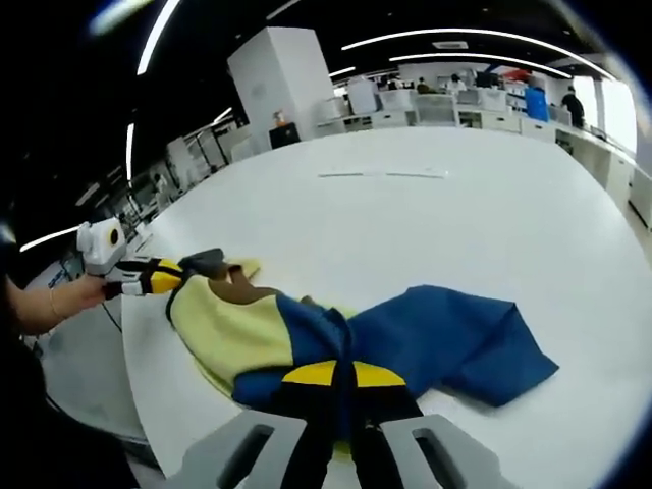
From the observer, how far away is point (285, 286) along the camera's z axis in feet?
0.756

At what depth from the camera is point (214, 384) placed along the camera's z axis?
148 mm

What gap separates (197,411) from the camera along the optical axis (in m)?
0.131

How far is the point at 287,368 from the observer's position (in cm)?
11.4

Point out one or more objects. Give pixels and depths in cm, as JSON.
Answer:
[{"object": "white counter", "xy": [428, 224], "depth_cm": 24.2}]

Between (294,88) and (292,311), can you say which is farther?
(294,88)

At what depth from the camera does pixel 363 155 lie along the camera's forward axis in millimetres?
533

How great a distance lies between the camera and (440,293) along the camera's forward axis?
0.151 metres

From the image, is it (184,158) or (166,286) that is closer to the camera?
(166,286)

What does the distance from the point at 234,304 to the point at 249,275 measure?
0.090 metres

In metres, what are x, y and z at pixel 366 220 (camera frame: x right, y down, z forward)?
(0.039, -0.054, 0.283)

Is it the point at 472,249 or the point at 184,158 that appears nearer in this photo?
the point at 472,249

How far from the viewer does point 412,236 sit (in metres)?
0.233

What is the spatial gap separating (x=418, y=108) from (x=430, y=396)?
2314mm

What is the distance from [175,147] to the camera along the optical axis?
3812mm

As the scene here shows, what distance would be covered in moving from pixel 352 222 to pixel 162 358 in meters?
0.316

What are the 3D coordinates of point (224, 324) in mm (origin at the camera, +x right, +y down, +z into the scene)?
(-92, 52, 155)

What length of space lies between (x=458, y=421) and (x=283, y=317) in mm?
133
